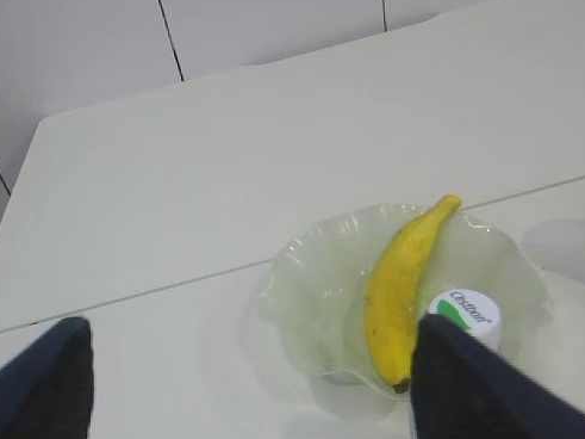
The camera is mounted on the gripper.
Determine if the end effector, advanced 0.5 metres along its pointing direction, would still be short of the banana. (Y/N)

N.

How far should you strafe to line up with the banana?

0.123 metres to the right.

